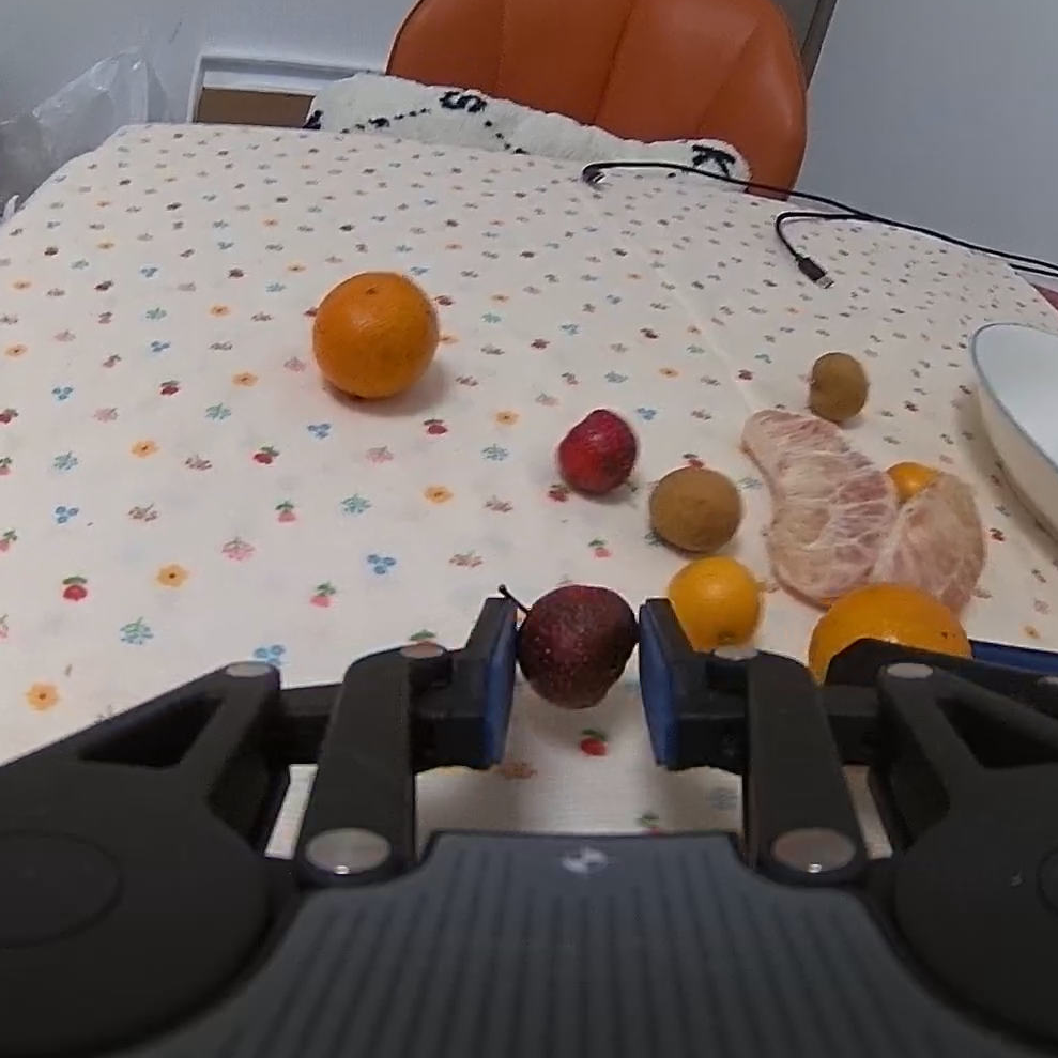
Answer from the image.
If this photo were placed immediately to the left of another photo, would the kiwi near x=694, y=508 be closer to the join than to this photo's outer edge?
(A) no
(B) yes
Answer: (B) yes
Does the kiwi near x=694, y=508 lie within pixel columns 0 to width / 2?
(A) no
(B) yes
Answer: (A) no
